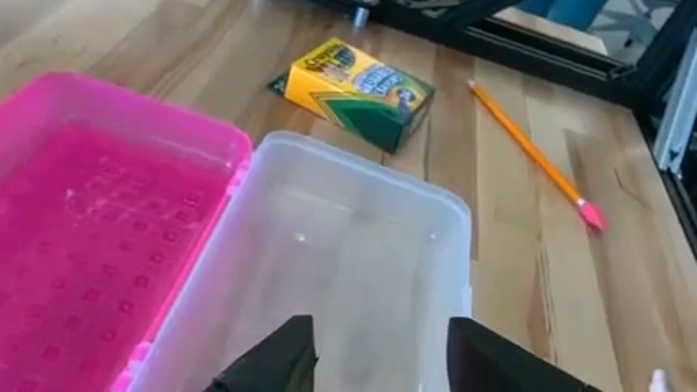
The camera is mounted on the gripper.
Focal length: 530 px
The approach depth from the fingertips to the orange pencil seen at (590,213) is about 29.6 centimetres.
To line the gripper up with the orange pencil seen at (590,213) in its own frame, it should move 18.0 centimetres to the right and 5.5 centimetres down.
